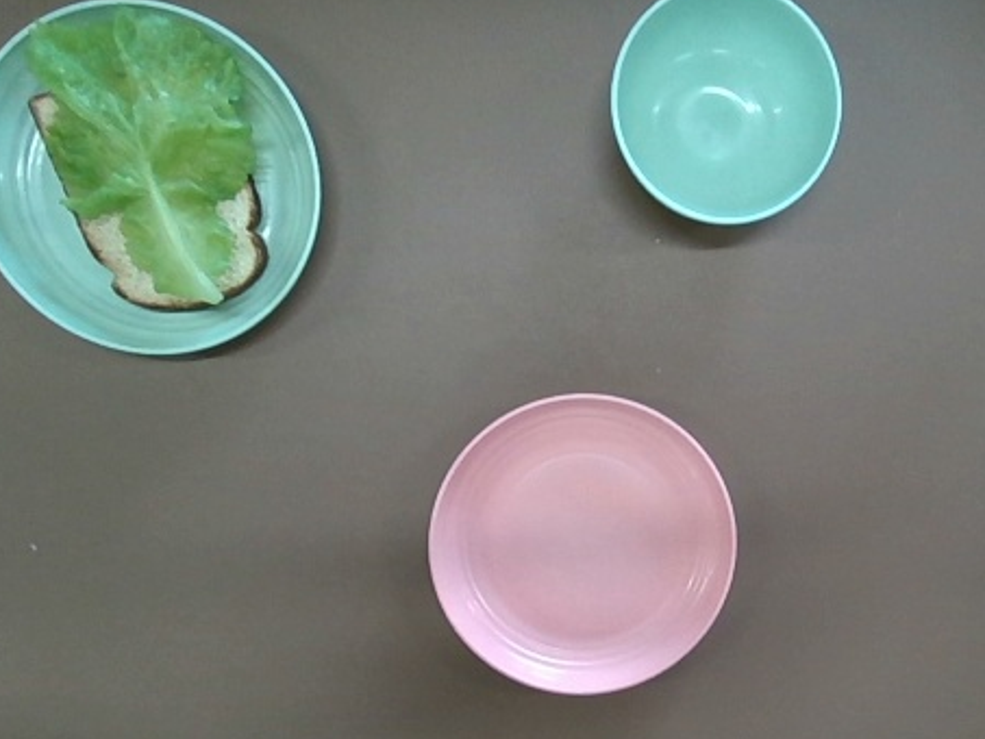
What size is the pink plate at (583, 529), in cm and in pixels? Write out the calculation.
Physical size ≈ 19.7 cm
Edge pixels: (475, 651), (689, 437)
Size in pixels = sqrt((689 - 475)^2 + (651 - 437)^2) = 303 px
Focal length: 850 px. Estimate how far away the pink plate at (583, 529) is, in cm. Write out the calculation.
Depth = focal length * physical size / size in pixels = 850 * 19.7 / 303 = 55.3 cm
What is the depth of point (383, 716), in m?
0.57
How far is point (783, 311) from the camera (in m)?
0.56
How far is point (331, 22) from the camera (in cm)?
50.7
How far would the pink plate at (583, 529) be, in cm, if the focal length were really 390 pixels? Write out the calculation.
Depth = focal length * physical size / size in pixels = 390 * 19.7 / 303 = 25.4 cm
